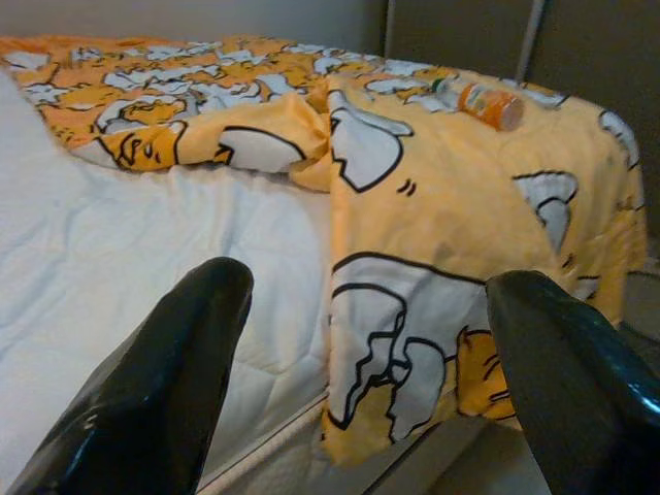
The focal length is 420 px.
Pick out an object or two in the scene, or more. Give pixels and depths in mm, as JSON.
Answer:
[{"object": "small orange bottle", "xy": [487, 103], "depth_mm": 652}]

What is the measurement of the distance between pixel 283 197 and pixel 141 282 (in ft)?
0.592

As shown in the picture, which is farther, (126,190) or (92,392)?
(126,190)

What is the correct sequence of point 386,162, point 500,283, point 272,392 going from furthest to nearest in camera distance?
point 386,162 → point 272,392 → point 500,283

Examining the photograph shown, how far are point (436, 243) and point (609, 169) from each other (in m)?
0.470

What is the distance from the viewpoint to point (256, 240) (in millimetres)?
410

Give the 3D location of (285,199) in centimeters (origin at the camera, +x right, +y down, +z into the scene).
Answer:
(-5.4, -5.5, 47.1)

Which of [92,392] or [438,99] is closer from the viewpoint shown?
[92,392]

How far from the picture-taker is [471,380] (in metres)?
0.495

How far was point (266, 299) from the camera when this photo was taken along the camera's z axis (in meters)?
0.362

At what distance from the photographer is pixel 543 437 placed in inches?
3.03

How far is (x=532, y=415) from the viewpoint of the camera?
8.1cm

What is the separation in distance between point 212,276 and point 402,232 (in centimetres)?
33.3

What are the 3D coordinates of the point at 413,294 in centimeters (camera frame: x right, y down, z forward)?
(7.4, 4.3, 40.0)

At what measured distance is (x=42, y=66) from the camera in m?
0.938

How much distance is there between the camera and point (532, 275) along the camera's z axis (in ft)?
0.303

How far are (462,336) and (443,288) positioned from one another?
7.1 cm

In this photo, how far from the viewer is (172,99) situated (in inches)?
29.35
